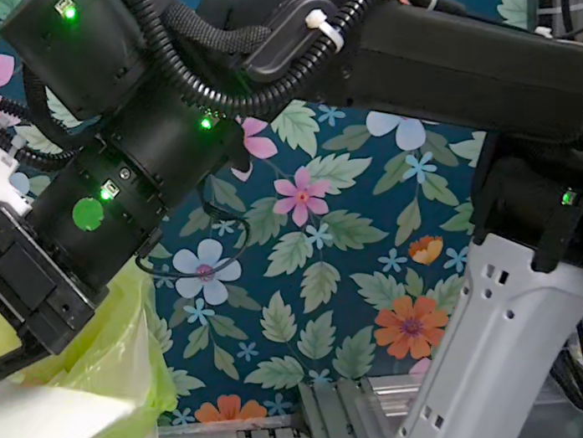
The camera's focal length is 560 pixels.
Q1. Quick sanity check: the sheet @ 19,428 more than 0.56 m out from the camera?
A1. No

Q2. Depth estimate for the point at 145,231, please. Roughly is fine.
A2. 28 cm

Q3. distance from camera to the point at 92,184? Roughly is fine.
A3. 26 cm

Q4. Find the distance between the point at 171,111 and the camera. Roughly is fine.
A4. 27 cm

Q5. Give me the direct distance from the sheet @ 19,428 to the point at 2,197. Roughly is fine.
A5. 11 cm

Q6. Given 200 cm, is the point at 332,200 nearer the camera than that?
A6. Yes

